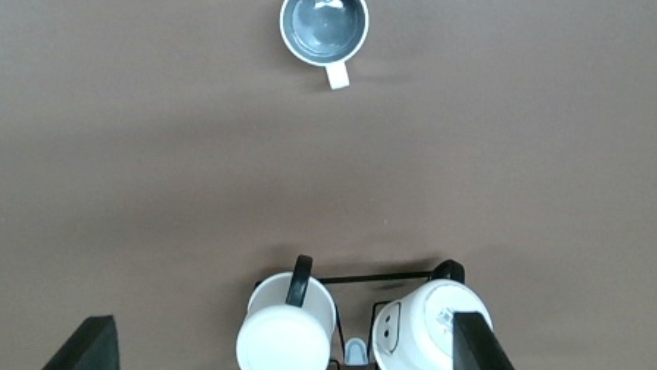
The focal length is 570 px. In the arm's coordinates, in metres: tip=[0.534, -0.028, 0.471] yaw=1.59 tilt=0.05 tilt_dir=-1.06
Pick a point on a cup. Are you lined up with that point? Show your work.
Cup: pixel (282, 348)
Where the gripper would land: (329, 110)
Error right in the picture ≈ -0.041 m
Error up in the picture ≈ -0.199 m
Picture right, in the arm's axes = (cos(yaw), sin(yaw)) = (cos(1.59), sin(1.59)) = (-0.019, 1.000)
Picture up, in the arm's axes = (-sin(yaw), cos(yaw)) = (-1.000, -0.019)
Move = error right × picture right + error up × picture up = -0.041 × (-0.019, 1.000) + (-0.199) × (-1.000, -0.019) = (0.200, -0.037) m
New position = tip + move = (0.534, -0.028) + (0.200, -0.037) = (0.734, -0.065) m
Length of the move = √(0.200² + (-0.037)²) = 0.203 m
Lined up (within 0.02 m)? 0.203 ≥ 0.02, so no
